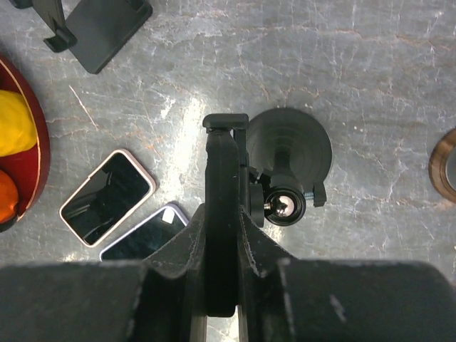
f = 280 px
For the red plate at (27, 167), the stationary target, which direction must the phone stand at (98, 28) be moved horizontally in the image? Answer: left
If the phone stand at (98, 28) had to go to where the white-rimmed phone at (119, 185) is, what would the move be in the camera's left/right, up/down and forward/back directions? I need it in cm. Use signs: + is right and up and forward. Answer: (1.2, -19.4, 3.8)
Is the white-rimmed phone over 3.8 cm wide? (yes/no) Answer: yes
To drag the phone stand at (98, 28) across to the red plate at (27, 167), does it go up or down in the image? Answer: down
